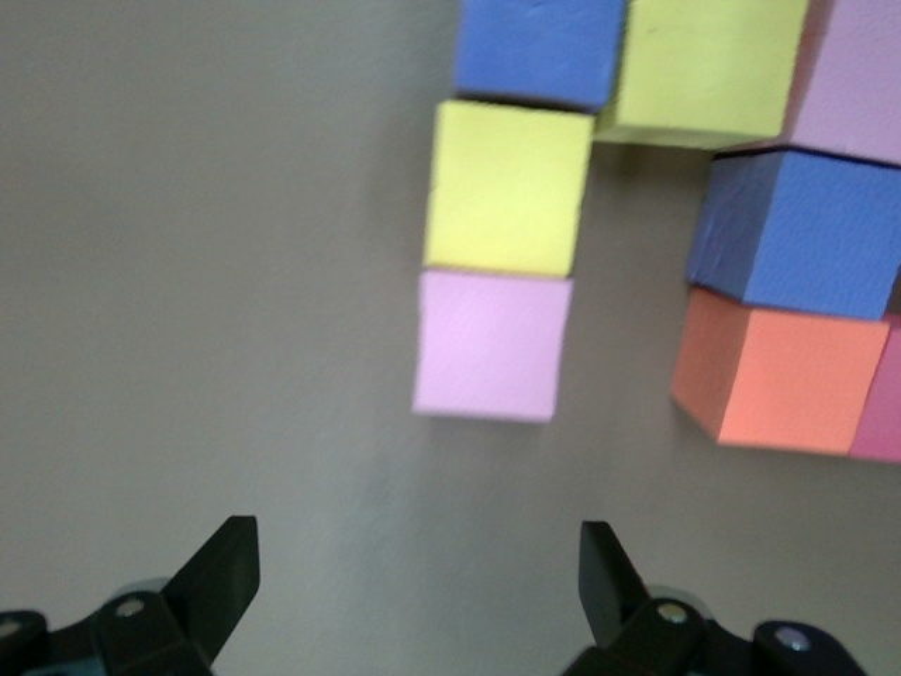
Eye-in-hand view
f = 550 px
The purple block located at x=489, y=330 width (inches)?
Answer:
2.3 inches
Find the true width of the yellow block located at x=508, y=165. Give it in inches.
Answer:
2.3 inches
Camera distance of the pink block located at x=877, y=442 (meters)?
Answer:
0.237 meters
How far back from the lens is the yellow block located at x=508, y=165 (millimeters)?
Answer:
210 millimeters
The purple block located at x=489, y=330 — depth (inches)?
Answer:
8.7 inches
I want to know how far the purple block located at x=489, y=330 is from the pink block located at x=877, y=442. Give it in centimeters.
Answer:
17.9 centimeters
